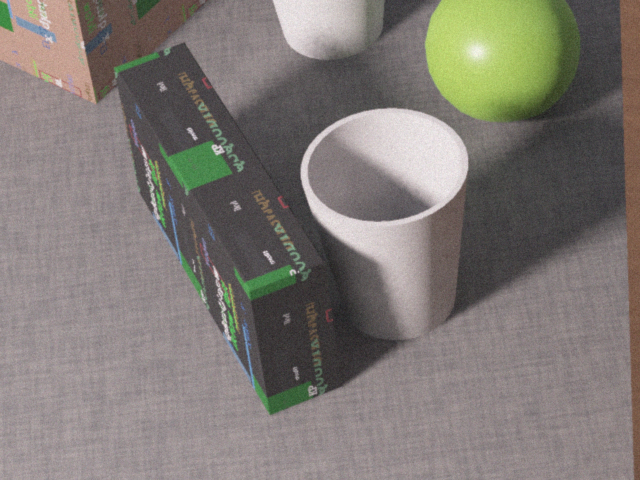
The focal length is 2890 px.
I want to know how far the cup at (383,185) is from the camera. Answer: approximately 1.40 m
Does the box at (230,228) fall at a range of less than 3 m from the camera? Answer: yes
How far is the cup at (383,185) away from the box at (230,228)? Answer: approximately 0.10 m
What's the distance between the surface at (349,118) and the surface at (565,35)? Answer: approximately 0.14 m
Does the surface at (279,299) sit beyond the 2 m mark from the camera? Answer: no
How far from the camera would you say the surface at (354,225) is? Answer: approximately 1.32 m
Where along the depth axis is the surface at (206,190), counting from the camera? Answer: approximately 1.35 m
I'd like the distance from the camera to the surface at (172,51). Answer: approximately 1.42 m
